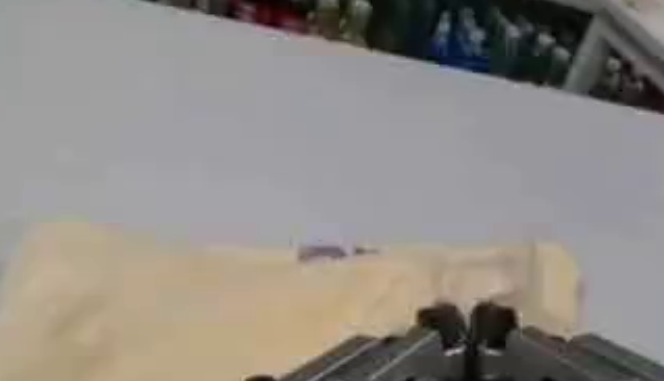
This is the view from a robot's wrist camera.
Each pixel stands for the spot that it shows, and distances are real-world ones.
The spot at x=42, y=171 and the spot at x=300, y=115 are 18.0 centimeters apart.
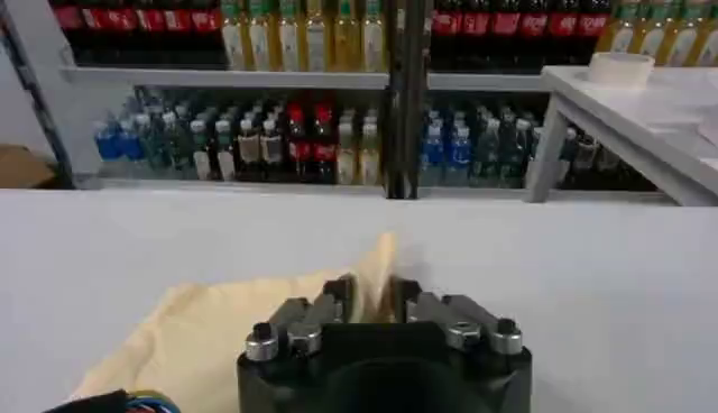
The spot at x=55, y=34 and the spot at x=540, y=30 are 127.3 centimeters apart.
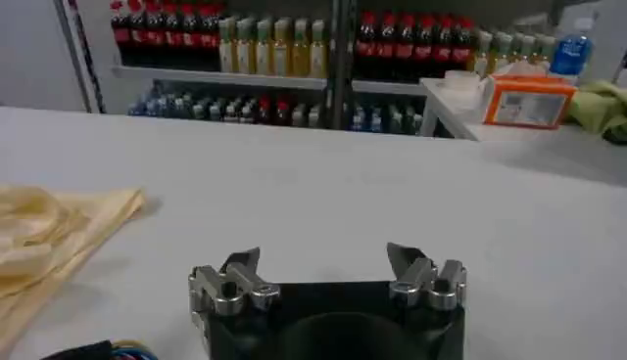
The spot at x=437, y=143 and the spot at x=111, y=21 are 138.5 centimeters apart.
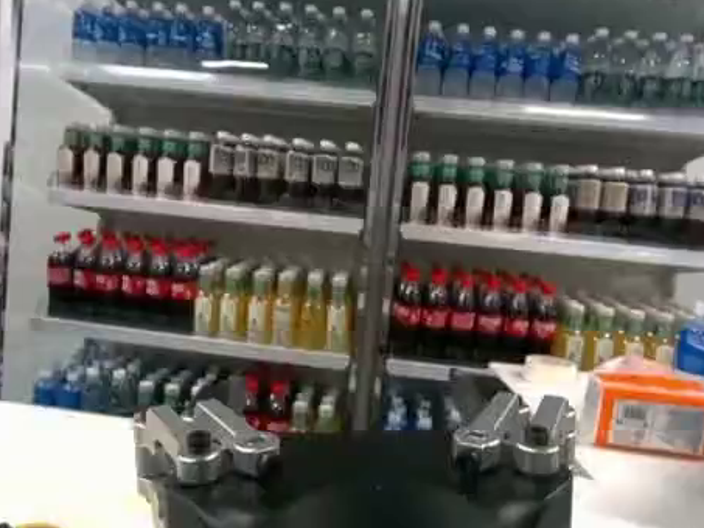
The spot at x=431, y=416 and the spot at x=480, y=264 are 50.1 centimeters apart.
